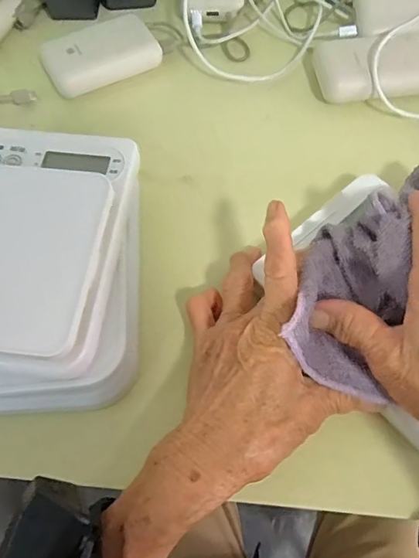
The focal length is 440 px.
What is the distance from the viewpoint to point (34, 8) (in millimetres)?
458

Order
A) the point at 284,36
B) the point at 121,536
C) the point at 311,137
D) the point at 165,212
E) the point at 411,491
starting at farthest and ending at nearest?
the point at 284,36 → the point at 311,137 → the point at 165,212 → the point at 411,491 → the point at 121,536

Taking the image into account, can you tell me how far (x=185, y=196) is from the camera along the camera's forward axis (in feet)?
1.199

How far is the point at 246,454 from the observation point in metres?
0.227

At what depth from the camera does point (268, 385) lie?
0.243 m

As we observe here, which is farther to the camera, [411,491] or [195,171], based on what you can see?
[195,171]

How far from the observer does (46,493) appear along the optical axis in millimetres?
213

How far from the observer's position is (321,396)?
0.849 feet

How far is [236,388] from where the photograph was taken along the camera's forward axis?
9.53 inches

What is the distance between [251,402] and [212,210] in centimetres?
17.2

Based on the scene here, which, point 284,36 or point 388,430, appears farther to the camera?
point 284,36

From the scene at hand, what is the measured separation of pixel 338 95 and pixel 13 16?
0.330 meters

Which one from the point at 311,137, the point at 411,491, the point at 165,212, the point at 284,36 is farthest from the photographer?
the point at 284,36

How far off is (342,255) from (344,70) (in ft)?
0.678

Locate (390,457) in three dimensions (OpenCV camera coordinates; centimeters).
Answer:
(11.4, 11.3, 28.0)

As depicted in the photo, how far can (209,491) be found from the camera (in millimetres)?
226

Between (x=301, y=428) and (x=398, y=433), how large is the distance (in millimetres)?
81

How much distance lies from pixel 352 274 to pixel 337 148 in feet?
0.494

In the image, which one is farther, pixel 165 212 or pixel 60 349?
pixel 165 212

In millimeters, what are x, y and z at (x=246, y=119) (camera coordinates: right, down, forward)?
(34, -146, 406)

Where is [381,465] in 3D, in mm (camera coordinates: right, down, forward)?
(108, 118, 279)

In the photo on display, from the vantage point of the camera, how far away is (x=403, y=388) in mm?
230

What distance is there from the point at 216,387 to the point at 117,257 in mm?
109
